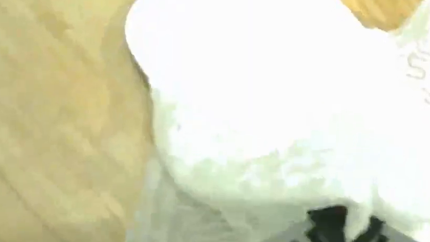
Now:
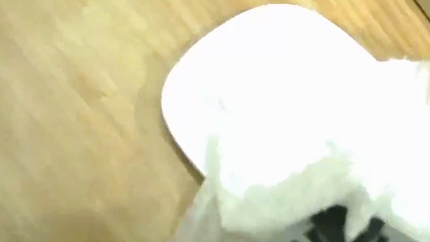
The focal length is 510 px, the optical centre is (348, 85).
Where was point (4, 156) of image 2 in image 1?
out of view
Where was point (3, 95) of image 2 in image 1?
out of view
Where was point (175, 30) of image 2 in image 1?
out of view
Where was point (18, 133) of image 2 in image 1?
out of view
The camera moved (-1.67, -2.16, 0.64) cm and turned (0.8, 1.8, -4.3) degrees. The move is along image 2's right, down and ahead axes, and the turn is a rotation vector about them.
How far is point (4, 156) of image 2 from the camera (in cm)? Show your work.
Match in image 1: out of view, so can't triangulate
Depth: about 11.2 cm
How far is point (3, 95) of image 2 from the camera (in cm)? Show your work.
Match in image 1: out of view, so can't triangulate
Depth: about 11.5 cm
